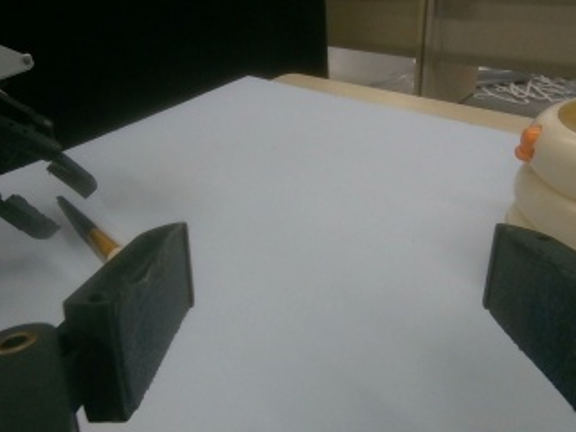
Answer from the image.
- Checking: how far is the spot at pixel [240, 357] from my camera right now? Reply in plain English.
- The spot at pixel [240, 357] appears at a camera distance of 9.5 inches.
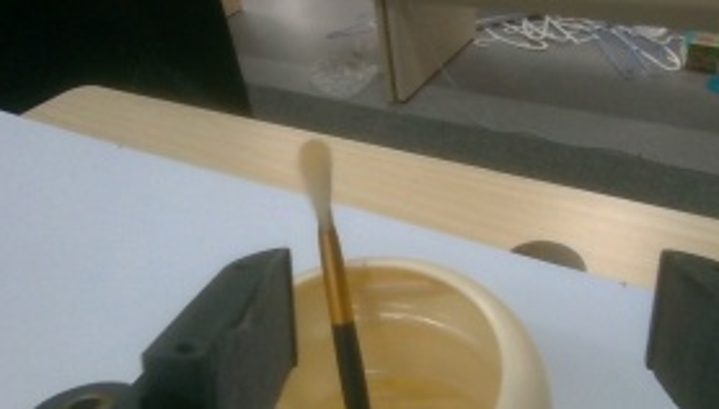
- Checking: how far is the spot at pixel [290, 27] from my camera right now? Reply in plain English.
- The spot at pixel [290, 27] appears at a camera distance of 102.6 inches.
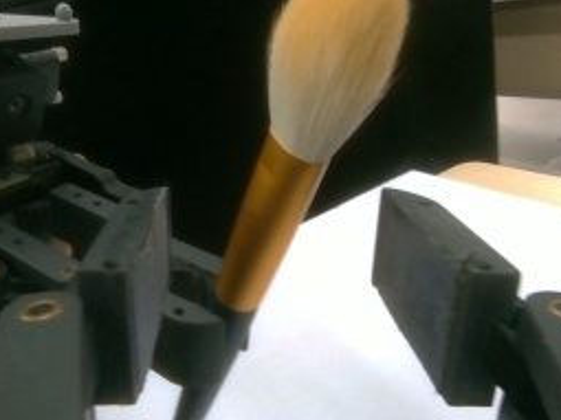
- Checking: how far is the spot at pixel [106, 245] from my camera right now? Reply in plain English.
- The spot at pixel [106, 245] appears at a camera distance of 3.1 inches.
